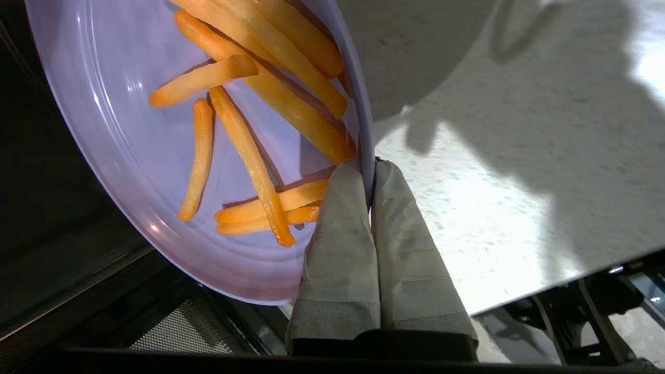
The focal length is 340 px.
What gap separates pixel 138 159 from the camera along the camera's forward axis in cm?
19.7

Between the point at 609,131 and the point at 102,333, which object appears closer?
the point at 609,131

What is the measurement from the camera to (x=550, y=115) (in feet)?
0.560

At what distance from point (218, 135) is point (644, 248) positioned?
9.23 inches

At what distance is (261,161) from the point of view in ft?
0.516

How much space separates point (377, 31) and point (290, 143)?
9.4 cm

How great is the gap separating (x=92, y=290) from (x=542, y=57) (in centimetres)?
35.8

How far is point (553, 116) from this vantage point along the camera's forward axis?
17.1cm

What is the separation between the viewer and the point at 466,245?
22.5 cm

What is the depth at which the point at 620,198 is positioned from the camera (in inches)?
6.76

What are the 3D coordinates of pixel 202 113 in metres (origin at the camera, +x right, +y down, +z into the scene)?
(-0.067, -0.038, 0.172)

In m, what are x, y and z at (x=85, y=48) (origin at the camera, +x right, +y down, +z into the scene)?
(-0.128, -0.072, 0.173)

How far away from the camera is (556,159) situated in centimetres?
17.8

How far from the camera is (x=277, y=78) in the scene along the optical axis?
139mm

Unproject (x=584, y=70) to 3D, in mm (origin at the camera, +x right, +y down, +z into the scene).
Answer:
(119, -55, 157)

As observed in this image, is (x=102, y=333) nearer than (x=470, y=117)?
No

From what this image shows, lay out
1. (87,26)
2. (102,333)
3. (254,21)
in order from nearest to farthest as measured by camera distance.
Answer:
1. (254,21)
2. (87,26)
3. (102,333)

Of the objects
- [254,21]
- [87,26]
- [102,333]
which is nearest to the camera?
[254,21]

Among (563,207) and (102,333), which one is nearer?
(563,207)

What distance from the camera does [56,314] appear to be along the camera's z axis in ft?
0.859

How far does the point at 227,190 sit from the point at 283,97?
7.3 centimetres

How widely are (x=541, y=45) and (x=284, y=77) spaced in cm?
12.5

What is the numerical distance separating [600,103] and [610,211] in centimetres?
5.9
